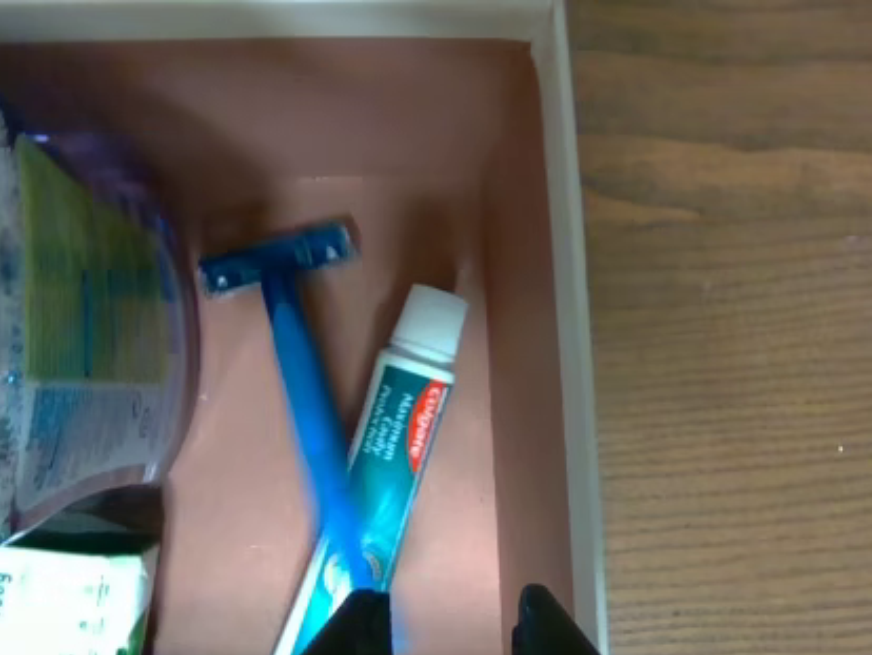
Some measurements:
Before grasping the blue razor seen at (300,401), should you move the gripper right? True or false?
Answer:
false
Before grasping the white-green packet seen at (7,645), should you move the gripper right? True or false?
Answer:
false
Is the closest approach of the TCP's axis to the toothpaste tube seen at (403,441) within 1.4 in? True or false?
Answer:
true
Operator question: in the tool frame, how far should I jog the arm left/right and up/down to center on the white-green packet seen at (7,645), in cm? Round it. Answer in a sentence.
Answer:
It's 10 cm to the left and 5 cm down in the gripper's frame.
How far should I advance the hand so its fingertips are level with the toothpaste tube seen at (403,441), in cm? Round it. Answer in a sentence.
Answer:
Counting only the direction the gripper points, the toothpaste tube seen at (403,441) is ahead of the jaw tips by 8 cm.
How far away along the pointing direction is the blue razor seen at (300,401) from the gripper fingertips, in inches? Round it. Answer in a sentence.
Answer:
The remaining forward travel before the fingers are even with the blue razor seen at (300,401) is 4 in.
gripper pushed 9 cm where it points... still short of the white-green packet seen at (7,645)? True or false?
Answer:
false
